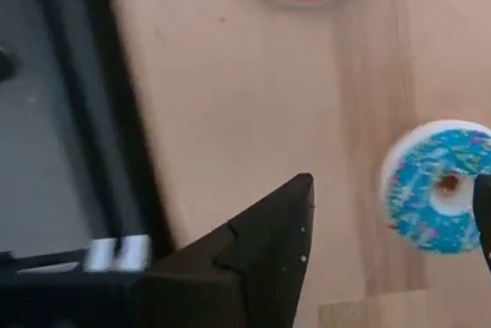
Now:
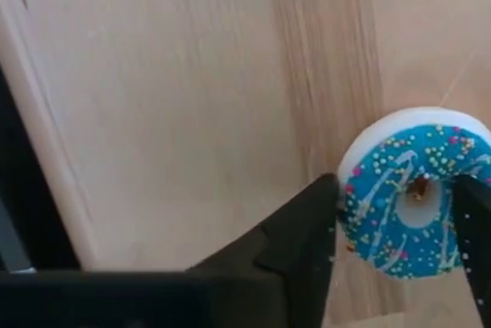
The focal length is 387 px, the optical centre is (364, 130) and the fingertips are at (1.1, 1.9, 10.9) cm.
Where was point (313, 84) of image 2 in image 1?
[361, 100]
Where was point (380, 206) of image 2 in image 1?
[419, 192]
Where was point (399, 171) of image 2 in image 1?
[435, 165]
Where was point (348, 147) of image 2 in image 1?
[386, 148]
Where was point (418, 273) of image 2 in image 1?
[443, 250]
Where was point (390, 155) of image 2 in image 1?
[426, 151]
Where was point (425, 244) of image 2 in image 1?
[453, 229]
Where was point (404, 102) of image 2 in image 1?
[432, 115]
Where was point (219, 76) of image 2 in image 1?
[290, 92]
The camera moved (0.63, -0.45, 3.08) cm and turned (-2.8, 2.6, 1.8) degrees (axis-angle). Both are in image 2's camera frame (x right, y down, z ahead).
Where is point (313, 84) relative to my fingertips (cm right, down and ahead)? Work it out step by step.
Same point in image 1: (361, 100)
Lens distortion: small
Corrected for the turn = (361, 100) rotated by (2.8, -2.6, -1.8) degrees = (342, 81)
Parallax in x = 342 - 313 = 29 px
Pixels from centre = 342 - 364 = -22 px
Depth = (focal length * move right - pixels from centre * move ahead) / parallax = (387 * 0.63 - (-22) * 3.08) / 29 = (243.81 - (-67.76)) / 29 = 311.57 / 29 = 10.7 cm
Right of the camera = (x - centre x) * depth / focal length = (313 - 364) * 10.7 / 387 = -1.4 cm
Down from the camera = (y - centre y) * depth / focal length = (84 - 130) * 10.7 / 387 = -1.3 cm
From the fingertips = (right, down, depth) - fingertips = (-1.4, -1.3, 10.7) - (1.1, 1.9, 10.9) = (-2.5, -3.2, -0.2) cm
Would closing now pinch that exact spot? no
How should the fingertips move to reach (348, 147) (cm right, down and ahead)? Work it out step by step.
Same point in image 1: (386, 148)
Lens distortion: small
Corrected for the turn = (386, 148) rotated by (2.8, -2.6, -1.8) degrees = (369, 129)
Parallax in x = 369 - 348 = 21 px
Pixels from centre = 369 - 364 = 5 px
Depth = (focal length * move right - pixels from centre * move ahead) / parallax = (387 * 0.63 - 5 * 3.08) / 21 = (243.81 - 15.4) / 21 = 228.41 / 21 = 10.9 cm
Right of the camera = (x - centre x) * depth / focal length = (348 - 364) * 10.9 / 387 = -0.5 cm
Down from the camera = (y - centre y) * depth / focal length = (147 - 130) * 10.9 / 387 = 0.5 cm
From the fingertips = (right, down, depth) - fingertips = (-0.5, 0.5, 10.9) - (1.1, 1.9, 10.9) = (-1.6, -1.4, 0.0) cm
Would closing now pinch that exact spot? maybe
